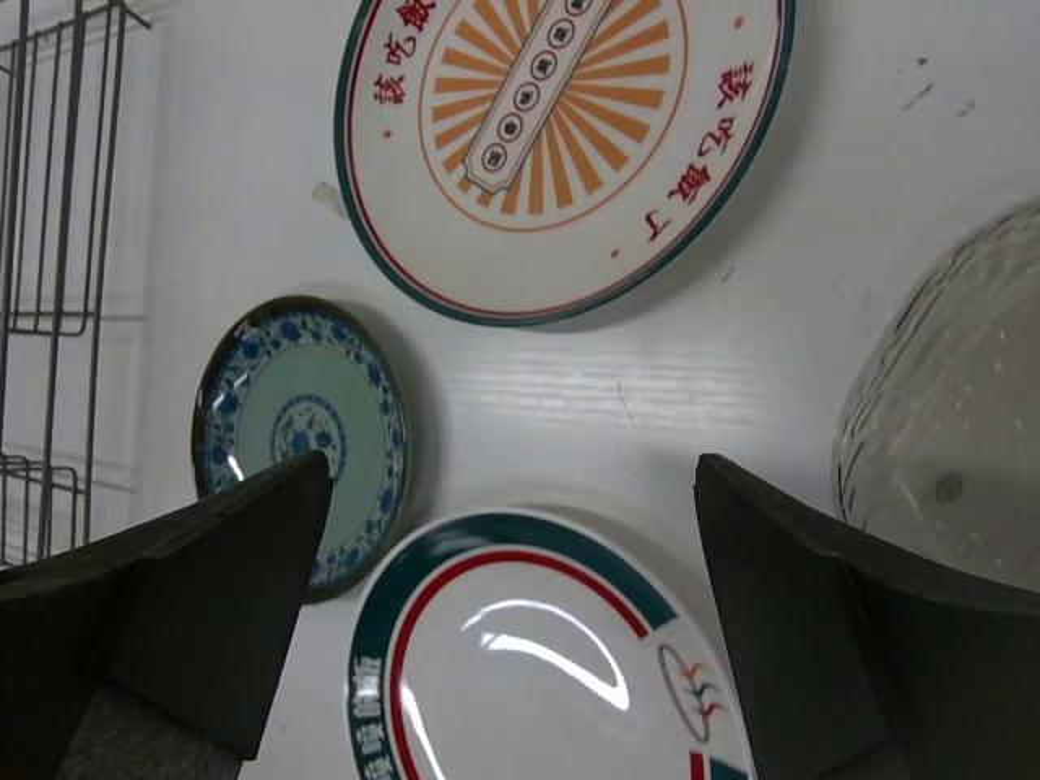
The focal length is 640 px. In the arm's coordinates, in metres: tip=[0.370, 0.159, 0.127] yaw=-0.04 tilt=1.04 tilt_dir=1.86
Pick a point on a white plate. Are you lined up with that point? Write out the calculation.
White plate: pixel (537, 150)
Going straight down, the gripper lands at: (655, 456)
Offset right in the picture ≈ -0.047 m
Offset up in the picture ≈ 0.127 m
Picture right, in the arm's axes = (cos(yaw), sin(yaw)) = (cos(-0.04), sin(-0.04)) = (0.999, -0.040)
Picture up, in the arm's axes = (-sin(yaw), cos(yaw)) = (0.040, 0.999)
Move = offset right × picture right + offset up × picture up = -0.047 × (0.999, -0.040) + 0.127 × (0.040, 0.999) = (-0.042, 0.129) m
Target = tip + move = (0.370, 0.159) + (-0.042, 0.129) = (0.328, 0.288) m
Length of the move = √((-0.042)² + 0.129²) = 0.136 m
Lined up (within 0.02 m)? 0.136 ≥ 0.02, so no
